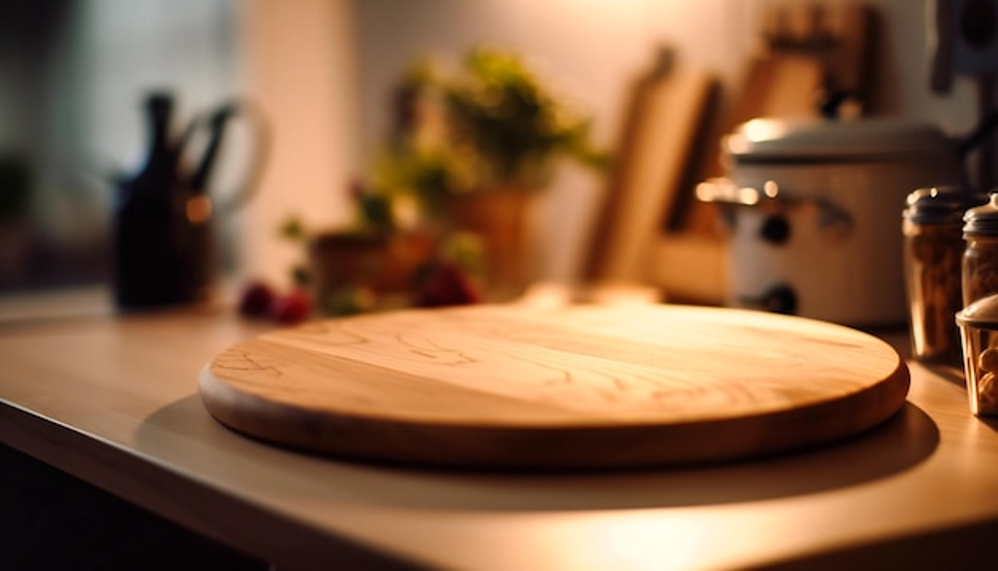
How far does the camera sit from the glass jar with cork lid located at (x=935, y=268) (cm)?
152.6 centimetres
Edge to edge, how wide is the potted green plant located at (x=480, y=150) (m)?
0.245 metres
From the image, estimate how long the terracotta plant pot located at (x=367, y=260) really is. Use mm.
127 millimetres
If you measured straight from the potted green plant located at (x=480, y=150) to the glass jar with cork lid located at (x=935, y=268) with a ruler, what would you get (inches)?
34.2 inches
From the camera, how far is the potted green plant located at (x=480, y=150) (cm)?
230.8 centimetres
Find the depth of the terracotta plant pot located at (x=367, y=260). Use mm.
2081 millimetres
